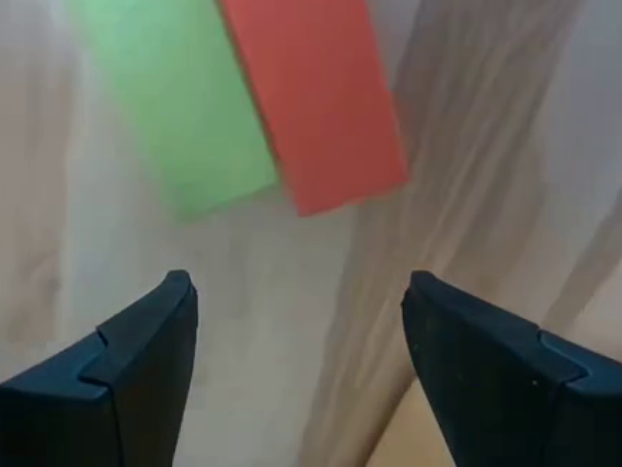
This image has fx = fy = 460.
**Question:** In this frame rotated by 180 degrees, is the red block at [311, 76] to the left or right of the green block at [170, 81]?
**Answer:** Left.

**Question:** Was the camera aimed too far left to have the green block at [170, 81] centred?
**Answer:** No.

